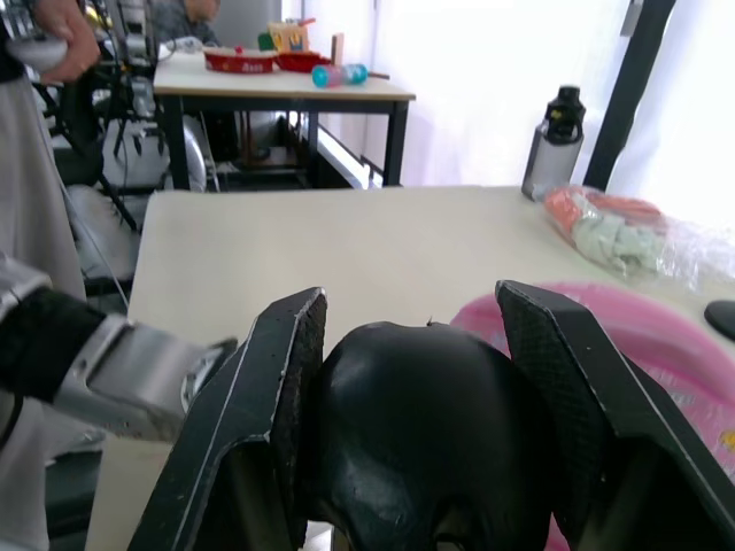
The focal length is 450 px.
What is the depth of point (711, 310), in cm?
52.6
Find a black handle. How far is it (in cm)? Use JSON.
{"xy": [407, 442], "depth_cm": 6.2}
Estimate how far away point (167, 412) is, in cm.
25.9
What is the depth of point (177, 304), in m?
0.469
